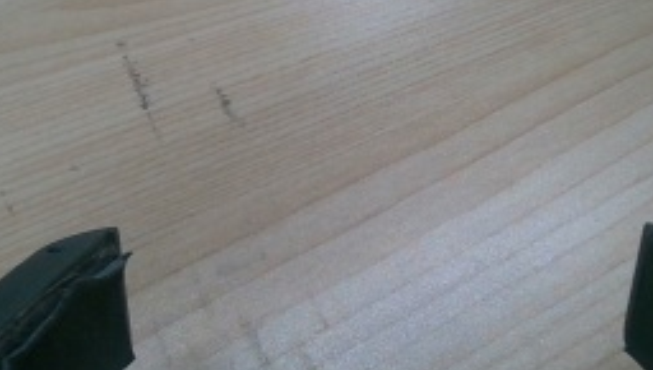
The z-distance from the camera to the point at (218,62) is seventeen centimetres.
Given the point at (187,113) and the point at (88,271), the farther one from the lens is the point at (187,113).
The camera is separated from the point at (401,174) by fifteen centimetres.
